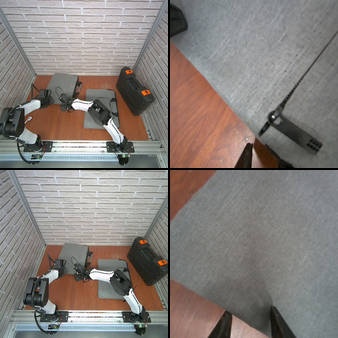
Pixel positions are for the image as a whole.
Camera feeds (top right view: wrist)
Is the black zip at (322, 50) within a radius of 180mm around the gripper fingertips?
yes
